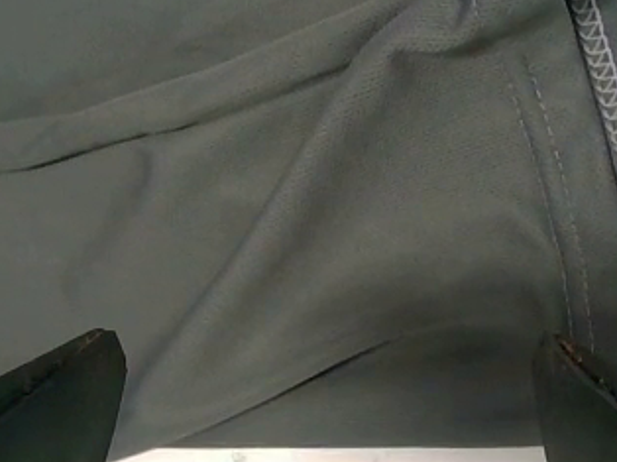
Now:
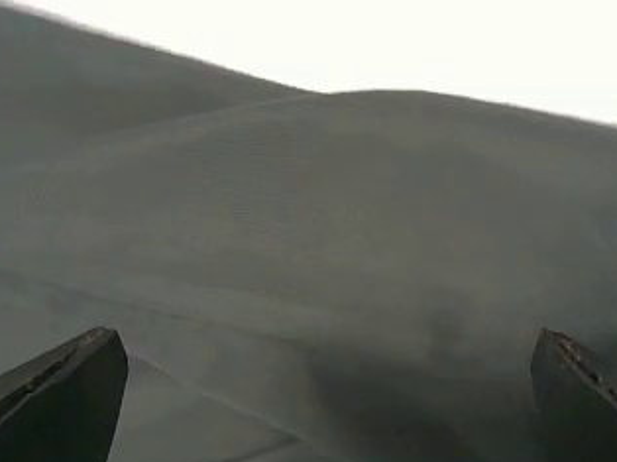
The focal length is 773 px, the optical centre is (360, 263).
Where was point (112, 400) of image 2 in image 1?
on the gripper
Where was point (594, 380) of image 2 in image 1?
on the gripper
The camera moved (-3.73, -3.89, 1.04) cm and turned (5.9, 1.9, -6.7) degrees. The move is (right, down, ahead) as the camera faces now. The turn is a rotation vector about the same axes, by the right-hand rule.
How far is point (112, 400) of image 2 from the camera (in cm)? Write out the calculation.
In image 1: it moves with the camera, so can't triangulate
Estimated depth ≈ 14.3 cm
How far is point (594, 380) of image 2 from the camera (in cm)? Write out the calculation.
In image 1: it moves with the camera, so can't triangulate
Estimated depth ≈ 11.6 cm
